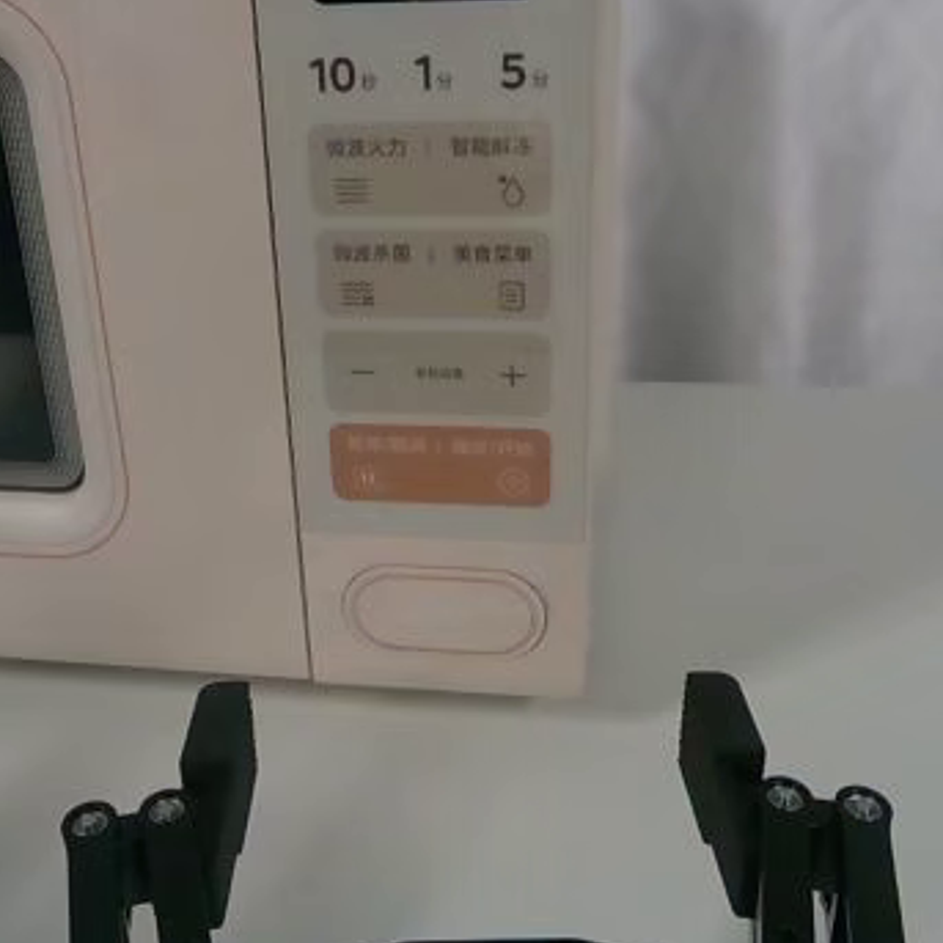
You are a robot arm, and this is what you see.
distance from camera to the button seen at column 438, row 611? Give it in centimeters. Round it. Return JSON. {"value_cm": 31}
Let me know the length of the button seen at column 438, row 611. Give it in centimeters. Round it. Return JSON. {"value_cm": 6}
